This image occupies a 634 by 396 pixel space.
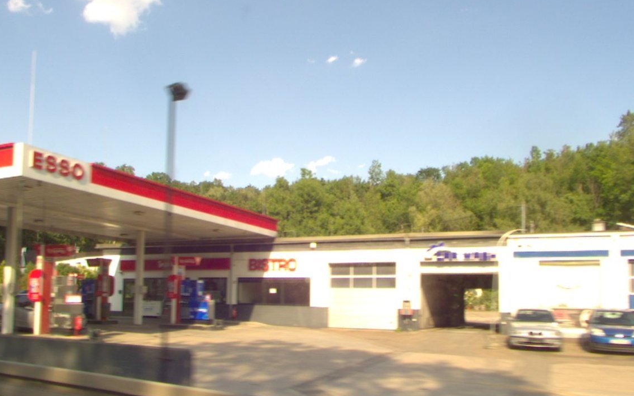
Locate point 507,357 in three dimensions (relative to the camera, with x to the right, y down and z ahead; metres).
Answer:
(6.10, 4.92, 17.51)

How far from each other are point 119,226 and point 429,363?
15.9m

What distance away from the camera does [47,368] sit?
9854mm

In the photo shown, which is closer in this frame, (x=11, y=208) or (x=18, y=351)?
(x=18, y=351)

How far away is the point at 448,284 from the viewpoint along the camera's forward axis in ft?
109

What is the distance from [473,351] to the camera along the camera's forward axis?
61.1 ft

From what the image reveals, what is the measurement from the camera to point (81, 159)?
56.1 feet

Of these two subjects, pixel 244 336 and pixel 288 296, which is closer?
pixel 244 336

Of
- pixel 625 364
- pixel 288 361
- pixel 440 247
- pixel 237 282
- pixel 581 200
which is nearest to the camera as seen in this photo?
pixel 288 361

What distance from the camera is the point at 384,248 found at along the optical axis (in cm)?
2646

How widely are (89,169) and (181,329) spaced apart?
9251 millimetres

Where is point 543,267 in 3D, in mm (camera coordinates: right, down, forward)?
(9678, 2873, 23863)

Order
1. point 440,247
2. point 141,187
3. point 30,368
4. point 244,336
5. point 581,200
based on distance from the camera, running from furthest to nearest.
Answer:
point 581,200 > point 440,247 > point 244,336 > point 141,187 > point 30,368

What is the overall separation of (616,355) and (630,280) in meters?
5.36

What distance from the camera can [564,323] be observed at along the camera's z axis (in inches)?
776

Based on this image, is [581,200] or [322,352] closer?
[322,352]

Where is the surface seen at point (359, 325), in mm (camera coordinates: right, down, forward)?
(2090, 6001, 26667)

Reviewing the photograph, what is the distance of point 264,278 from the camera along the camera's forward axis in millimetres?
28865

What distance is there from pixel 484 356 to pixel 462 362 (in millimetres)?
1827

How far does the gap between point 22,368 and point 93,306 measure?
17965mm

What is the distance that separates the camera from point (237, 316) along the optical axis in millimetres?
29125

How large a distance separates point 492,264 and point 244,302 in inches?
524

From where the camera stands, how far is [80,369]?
9442mm
